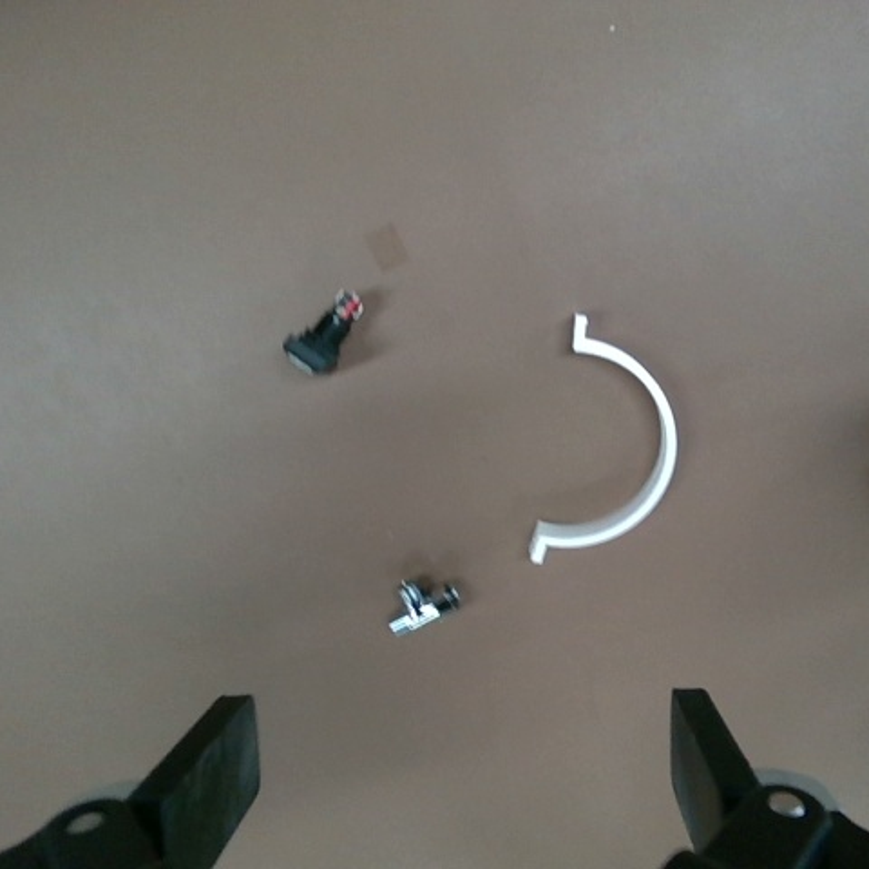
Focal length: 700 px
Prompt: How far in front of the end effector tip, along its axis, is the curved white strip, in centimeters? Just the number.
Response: 38.6

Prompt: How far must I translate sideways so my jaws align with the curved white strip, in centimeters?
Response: right 4.4

